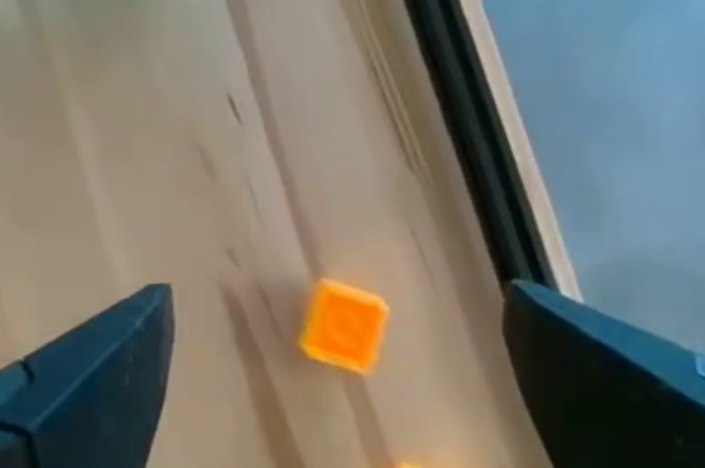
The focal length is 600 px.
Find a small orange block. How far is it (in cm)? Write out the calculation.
Position in the image: (347, 312)
Endpoints: (306, 315), (381, 336)
Size in pixels = √((381 − 306)² + (336 − 315)²) = 78 px
Actual size ≈ 3.6 cm
Depth = focal length × actual size ÷ size in pixels = 600 × 3.6 ÷ 78 = 27.7 cm
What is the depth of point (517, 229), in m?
0.314
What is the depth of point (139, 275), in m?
0.277
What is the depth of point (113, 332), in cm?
8.4
